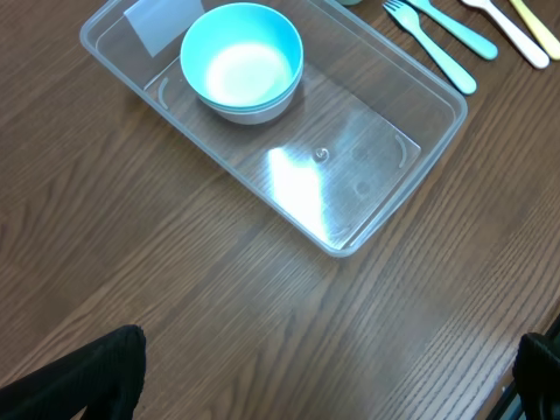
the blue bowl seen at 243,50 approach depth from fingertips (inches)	15
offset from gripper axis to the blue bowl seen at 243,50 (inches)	4 left; 2 up
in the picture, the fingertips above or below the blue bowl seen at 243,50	below
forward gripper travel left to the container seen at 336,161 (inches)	13
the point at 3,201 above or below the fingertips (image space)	above
